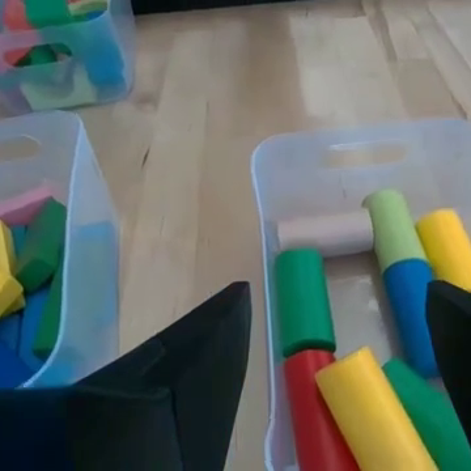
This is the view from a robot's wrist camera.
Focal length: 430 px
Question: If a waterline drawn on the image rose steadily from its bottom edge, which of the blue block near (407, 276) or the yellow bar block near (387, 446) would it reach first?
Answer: the yellow bar block

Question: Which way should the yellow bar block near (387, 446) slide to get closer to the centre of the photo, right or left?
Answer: left

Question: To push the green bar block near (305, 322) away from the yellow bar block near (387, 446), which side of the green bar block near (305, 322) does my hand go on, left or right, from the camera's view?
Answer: right

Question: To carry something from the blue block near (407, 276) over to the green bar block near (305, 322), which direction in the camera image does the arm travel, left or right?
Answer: left

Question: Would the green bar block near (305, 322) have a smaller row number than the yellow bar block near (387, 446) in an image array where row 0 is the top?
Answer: yes

